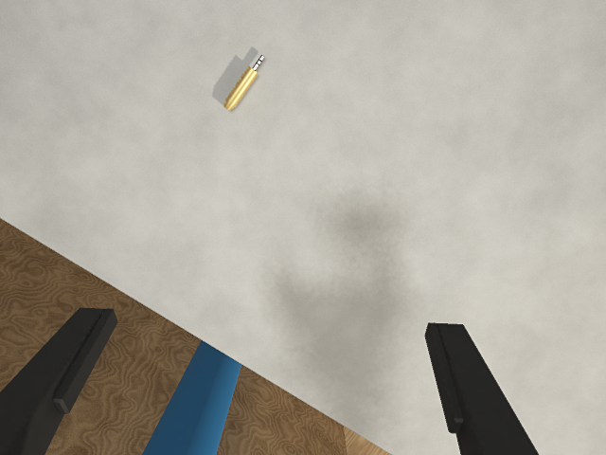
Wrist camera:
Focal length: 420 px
**Question:** does the plug @ (241,85) fall within 0.6 m of gripper tips
Answer in JSON.
**Answer:** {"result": true}

**Question:** State the lateral offset of the surface at (553,81) with respect to the gripper tips. (in metres) Roughly is fine. Answer in JSON. Positive means right.
**Answer:** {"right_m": 0.20}

**Question:** Work out how far the gripper fingertips are from the surface at (44,99). (in metres) Roughly is fine. Answer in JSON.
**Answer:** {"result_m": 0.35}

